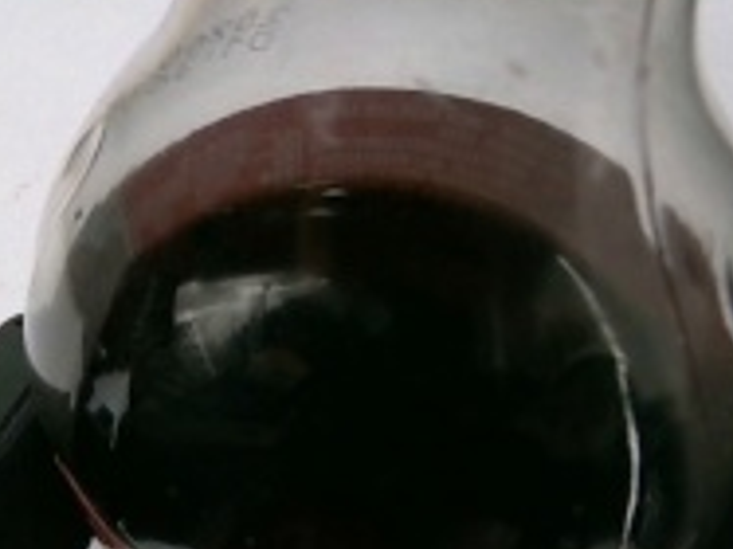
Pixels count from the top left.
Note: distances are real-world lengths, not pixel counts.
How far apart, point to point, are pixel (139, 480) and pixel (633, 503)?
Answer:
1.6 in
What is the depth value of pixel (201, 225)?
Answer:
2.8 in
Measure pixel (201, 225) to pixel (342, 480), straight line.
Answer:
0.9 in
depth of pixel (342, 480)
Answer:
2.6 in
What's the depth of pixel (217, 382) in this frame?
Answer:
2.6 in
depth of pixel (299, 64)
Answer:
2.7 in
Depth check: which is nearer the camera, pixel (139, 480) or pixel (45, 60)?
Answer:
pixel (139, 480)
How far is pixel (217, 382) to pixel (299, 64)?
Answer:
1.0 in
